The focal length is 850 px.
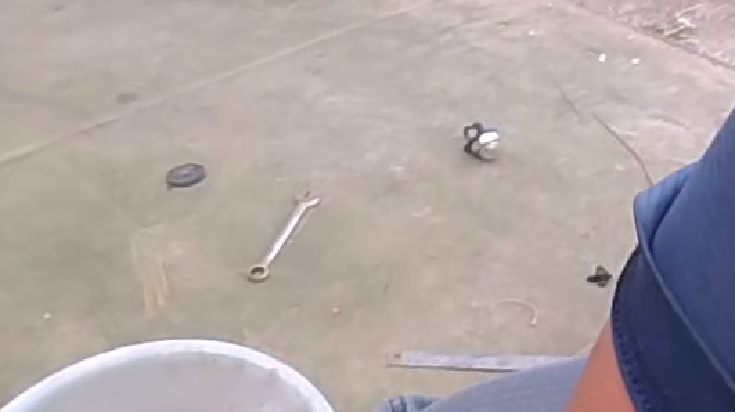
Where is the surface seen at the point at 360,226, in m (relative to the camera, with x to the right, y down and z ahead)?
(-0.009, 0.027, 1.127)

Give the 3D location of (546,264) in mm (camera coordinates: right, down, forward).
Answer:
(229, 75, 1075)

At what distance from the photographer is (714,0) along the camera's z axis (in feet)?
5.501

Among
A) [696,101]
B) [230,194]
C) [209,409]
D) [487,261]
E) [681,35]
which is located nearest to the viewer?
[209,409]

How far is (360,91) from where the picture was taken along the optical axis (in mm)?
1428

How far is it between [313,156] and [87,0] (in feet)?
2.714

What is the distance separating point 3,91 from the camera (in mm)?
1526

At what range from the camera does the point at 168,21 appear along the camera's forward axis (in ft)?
5.572

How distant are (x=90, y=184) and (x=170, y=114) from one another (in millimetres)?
186

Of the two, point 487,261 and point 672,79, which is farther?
point 672,79

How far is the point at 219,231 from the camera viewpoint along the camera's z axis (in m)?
1.157

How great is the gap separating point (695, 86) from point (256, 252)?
0.790 m

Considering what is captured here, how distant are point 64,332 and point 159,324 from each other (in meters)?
0.114

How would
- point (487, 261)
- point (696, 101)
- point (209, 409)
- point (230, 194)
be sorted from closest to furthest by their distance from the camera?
point (209, 409), point (487, 261), point (230, 194), point (696, 101)

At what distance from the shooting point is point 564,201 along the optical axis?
1.170 meters

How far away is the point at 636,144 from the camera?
1.265 metres

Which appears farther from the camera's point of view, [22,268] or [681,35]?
[681,35]

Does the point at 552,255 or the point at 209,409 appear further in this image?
the point at 552,255

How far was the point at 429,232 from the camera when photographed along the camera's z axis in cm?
112.4

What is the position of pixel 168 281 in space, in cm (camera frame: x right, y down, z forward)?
(-25.4, 9.6, 109.7)

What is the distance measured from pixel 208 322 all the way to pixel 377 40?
2.471 ft

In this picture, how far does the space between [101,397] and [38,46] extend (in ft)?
3.176

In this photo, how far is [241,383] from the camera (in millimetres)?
852
